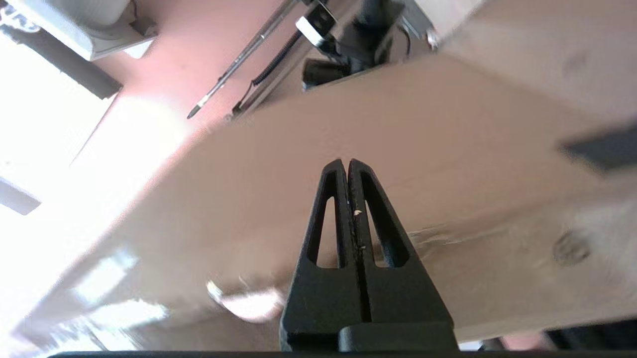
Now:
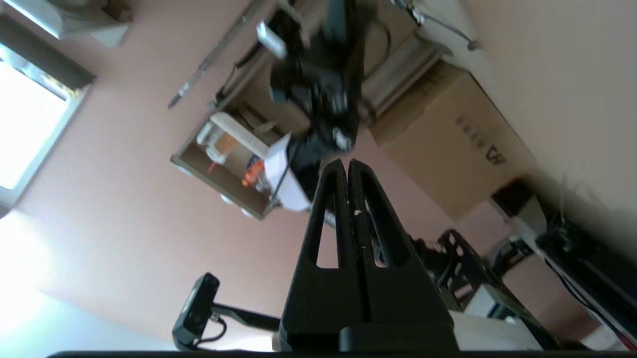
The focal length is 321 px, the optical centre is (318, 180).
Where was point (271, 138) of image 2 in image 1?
hidden
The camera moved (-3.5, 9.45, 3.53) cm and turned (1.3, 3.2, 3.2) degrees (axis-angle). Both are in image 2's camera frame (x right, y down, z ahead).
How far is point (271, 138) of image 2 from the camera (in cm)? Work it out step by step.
In image 1: hidden, so can't triangulate
Depth by eye ≈ 131.4 cm
